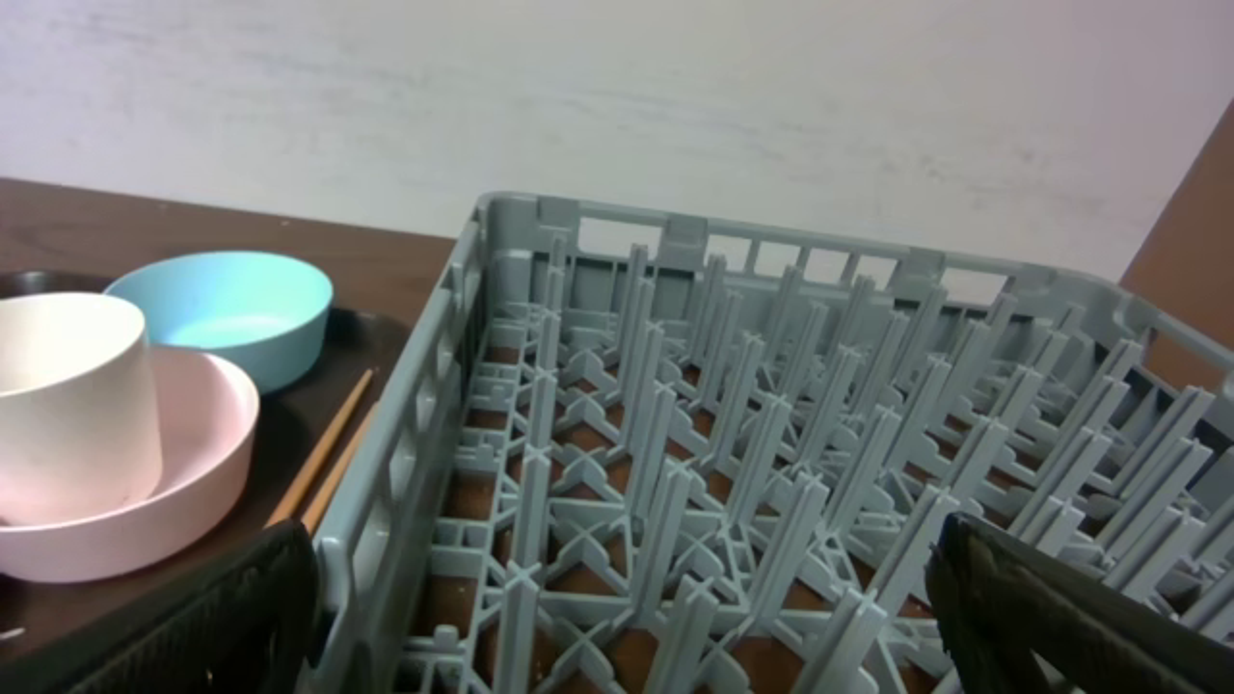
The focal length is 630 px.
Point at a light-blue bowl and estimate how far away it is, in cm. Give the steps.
Pixel: (220, 307)
Edge pixels: (152, 264), (322, 346)
Apparent size = sqrt((322 - 152)^2 + (346 - 264)^2) = 189 px
Physical size: about 11.7 cm
Depth = focal length * physical size / apparent size = 630 * 11.7 / 189 = 39.0 cm
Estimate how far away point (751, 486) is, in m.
0.316
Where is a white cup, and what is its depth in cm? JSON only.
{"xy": [70, 403], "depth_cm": 22.6}
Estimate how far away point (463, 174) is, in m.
0.582
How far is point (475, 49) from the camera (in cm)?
52.8
